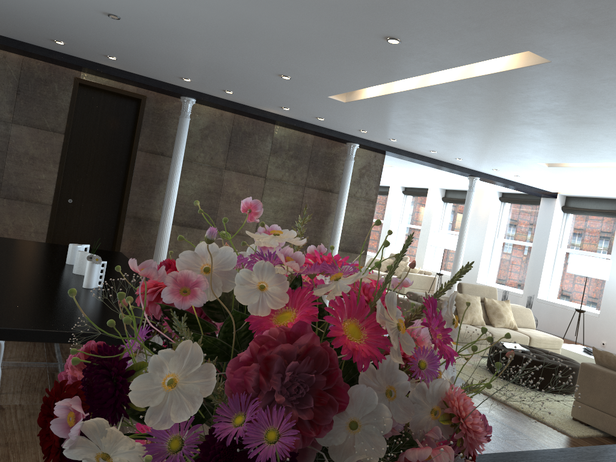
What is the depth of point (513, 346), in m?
6.585
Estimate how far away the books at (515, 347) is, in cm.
660.3
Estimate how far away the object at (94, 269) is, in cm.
366.0
